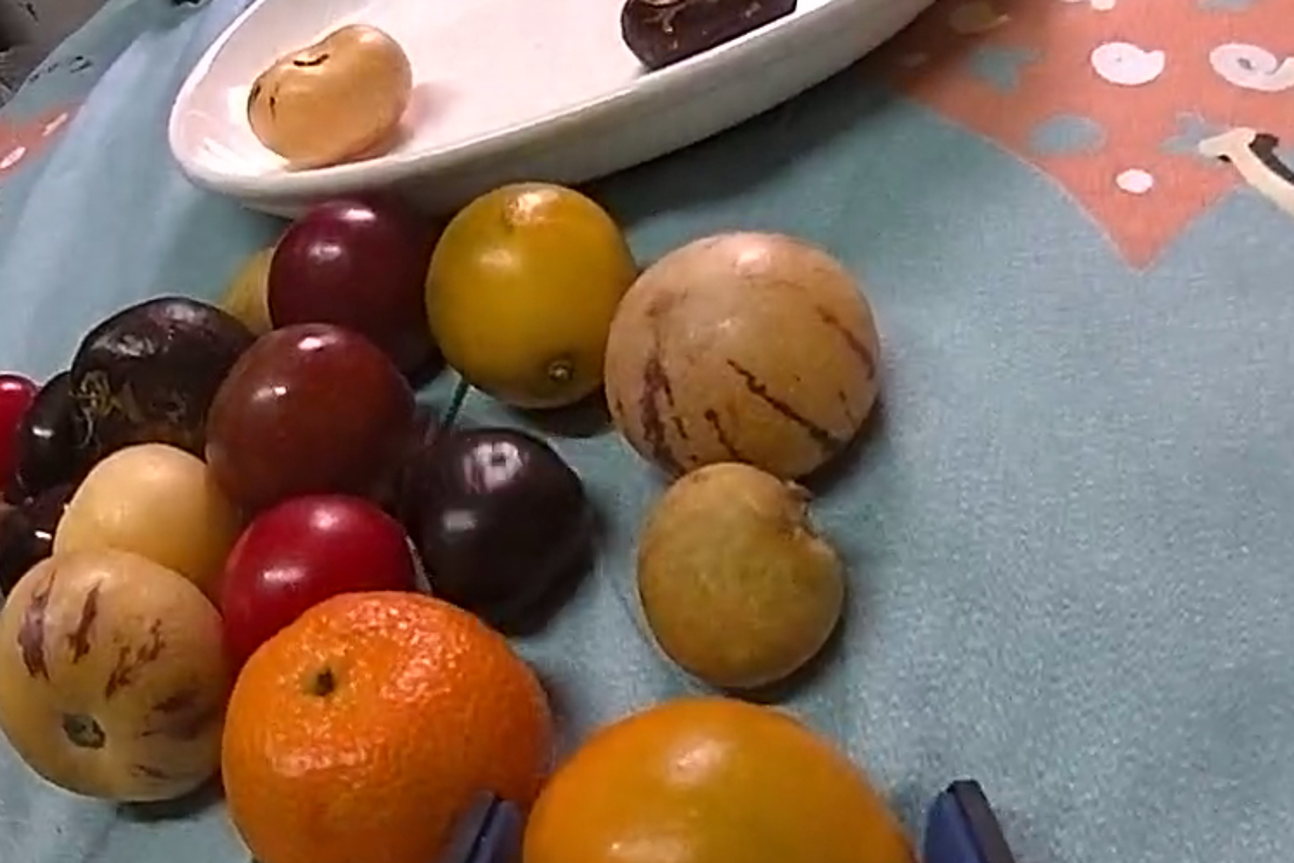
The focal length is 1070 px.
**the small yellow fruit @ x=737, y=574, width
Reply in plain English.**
My estimate is 2.5cm.

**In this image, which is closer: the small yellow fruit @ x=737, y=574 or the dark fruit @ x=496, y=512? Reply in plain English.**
The small yellow fruit is closer.

